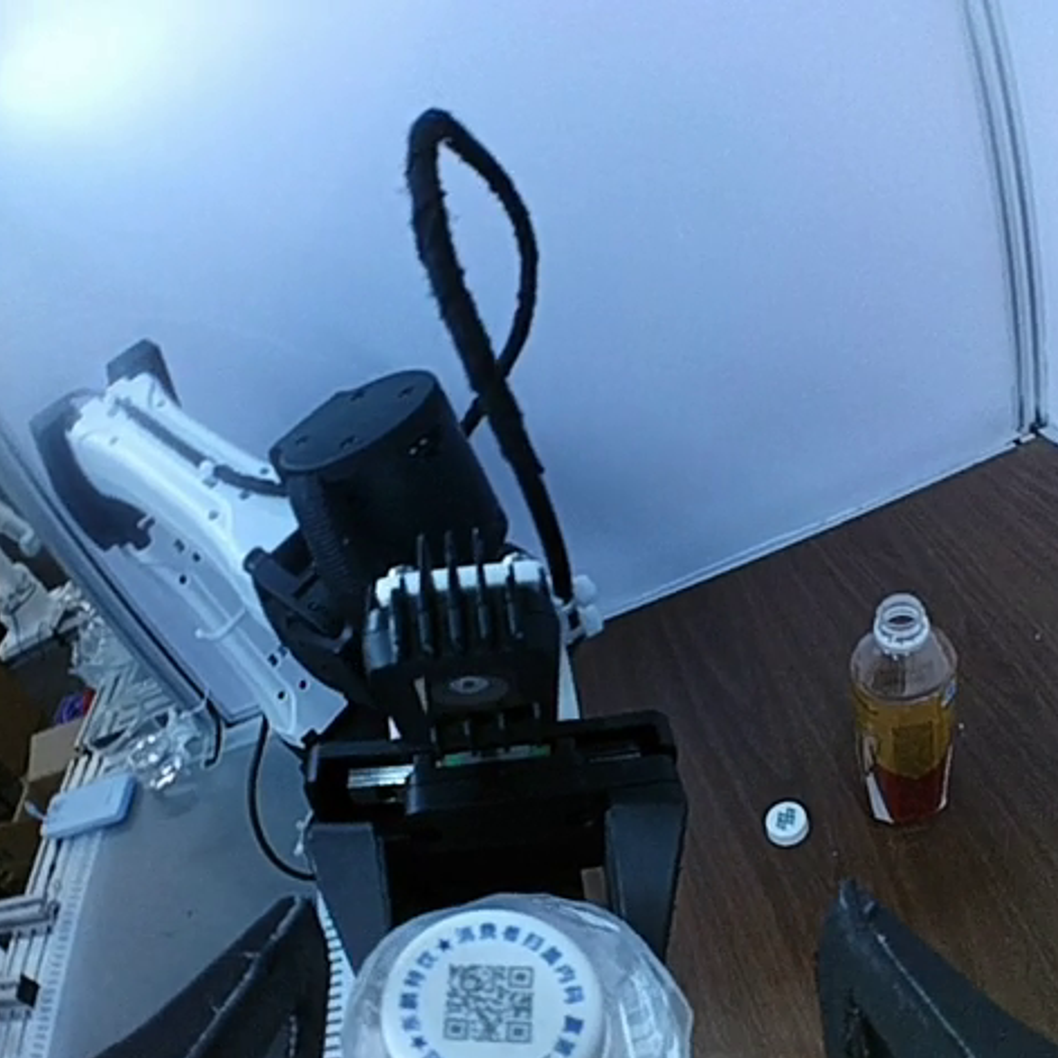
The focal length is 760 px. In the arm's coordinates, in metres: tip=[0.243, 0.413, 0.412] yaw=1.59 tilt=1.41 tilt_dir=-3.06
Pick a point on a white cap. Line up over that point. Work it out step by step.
White cap: pixel (493, 993)
Going straight down, the gripper lands at: (573, 942)
Gap right in the picture ~ -0.009 m
Gap up in the picture ~ -0.009 m
Picture right, in the arm's axes = (cos(yaw), sin(yaw)) = (cos(1.59), sin(1.59)) = (-0.019, 1.000)
Picture up, in the arm's axes = (-sin(yaw), cos(yaw)) = (-1.000, -0.019)
Move = gap right * picture right + gap up * picture up = -0.009 * (-0.019, 1.000) + (-0.009) * (-1.000, -0.019) = (0.009, -0.009) m
Goal = tip + move = (0.243, 0.413) + (0.009, -0.009) = (0.252, 0.404) m
Distance to move = sqrt(0.009**2 + (-0.009)**2) = 0.013 m
Lined up before the move (within 0.02 m)? 0.013 < 0.02, so yes
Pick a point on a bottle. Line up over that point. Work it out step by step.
Bottle: pixel (901, 663)
Going straight down, the gripper lands at: (573, 942)
Gap right in the picture ~ 0.116 m
Gap up in the picture ~ 0.240 m
Picture right, in the arm's axes = (cos(yaw), sin(yaw)) = (cos(1.59), sin(1.59)) = (-0.019, 1.000)
Picture up, in the arm's axes = (-sin(yaw), cos(yaw)) = (-1.000, -0.019)
Move = gap right * picture right + gap up * picture up = 0.116 * (-0.019, 1.000) + 0.240 * (-1.000, -0.019) = (-0.242, 0.111) m
Goal = tip + move = (0.243, 0.413) + (-0.242, 0.111) = (0.001, 0.524) m
Distance to move = sqrt((-0.242)**2 + 0.111**2) = 0.266 m
Lined up before the move (within 0.02 m)? 0.266 >= 0.02, so no
